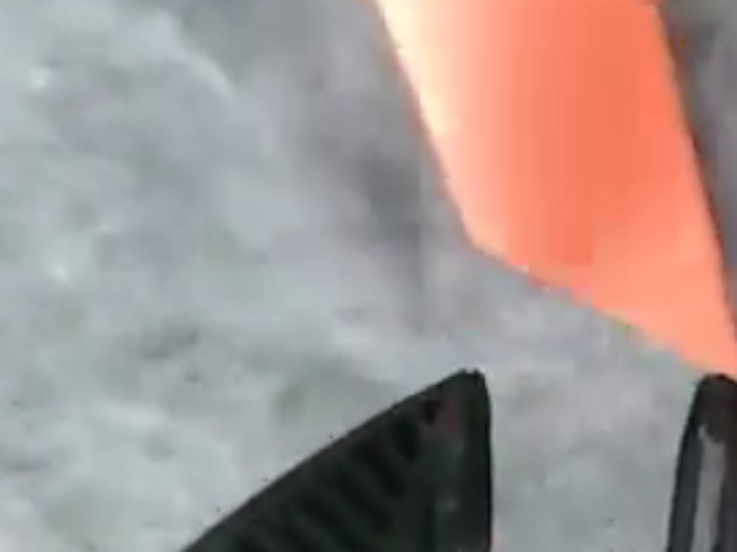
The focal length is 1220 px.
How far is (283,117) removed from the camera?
136 millimetres

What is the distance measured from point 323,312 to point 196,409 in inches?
0.93

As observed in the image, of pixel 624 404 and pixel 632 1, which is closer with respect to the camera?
pixel 632 1

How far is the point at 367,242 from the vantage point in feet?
0.469

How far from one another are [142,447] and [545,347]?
0.055m

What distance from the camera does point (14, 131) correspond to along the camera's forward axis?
14.3cm

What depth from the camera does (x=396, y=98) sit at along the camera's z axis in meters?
0.132

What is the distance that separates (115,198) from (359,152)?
29 mm

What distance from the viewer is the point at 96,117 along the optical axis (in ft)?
0.460

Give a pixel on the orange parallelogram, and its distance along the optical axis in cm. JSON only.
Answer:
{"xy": [543, 85], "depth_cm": 12.0}

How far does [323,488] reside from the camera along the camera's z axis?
0.367 ft

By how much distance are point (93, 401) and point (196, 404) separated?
0.043 feet

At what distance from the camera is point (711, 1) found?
12.0 centimetres

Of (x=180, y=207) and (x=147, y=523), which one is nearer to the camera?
(x=180, y=207)

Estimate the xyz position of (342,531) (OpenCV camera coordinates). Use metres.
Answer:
(-0.002, 0.022, 0.107)

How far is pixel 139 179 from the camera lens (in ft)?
0.472

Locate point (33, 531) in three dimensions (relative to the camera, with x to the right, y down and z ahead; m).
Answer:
(-0.044, 0.035, 0.178)

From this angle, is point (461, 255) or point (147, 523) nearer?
point (461, 255)
